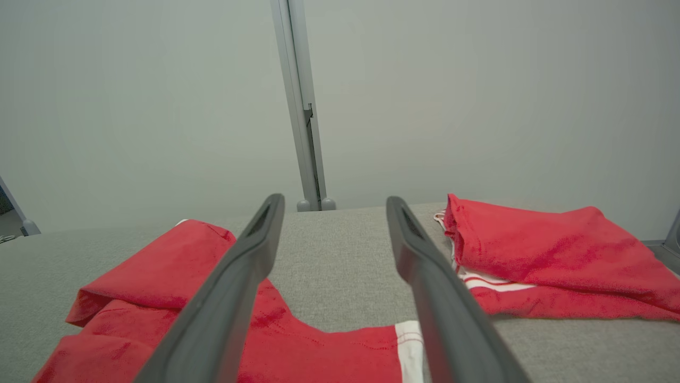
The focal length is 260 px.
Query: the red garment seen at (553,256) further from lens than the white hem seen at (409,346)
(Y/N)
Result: Y
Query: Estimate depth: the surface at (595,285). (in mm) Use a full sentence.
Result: The distance between the lens and the surface at (595,285) is 216mm.
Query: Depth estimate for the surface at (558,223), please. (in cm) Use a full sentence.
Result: The camera sees the surface at (558,223) at a depth of 28.0cm.
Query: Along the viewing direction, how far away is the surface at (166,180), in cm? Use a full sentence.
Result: The range from the camera to the surface at (166,180) is 73.9cm.
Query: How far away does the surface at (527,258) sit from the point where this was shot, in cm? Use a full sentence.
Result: In camera coordinates, the surface at (527,258) has a depth of 23.8cm.
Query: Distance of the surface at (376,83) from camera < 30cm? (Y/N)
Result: N
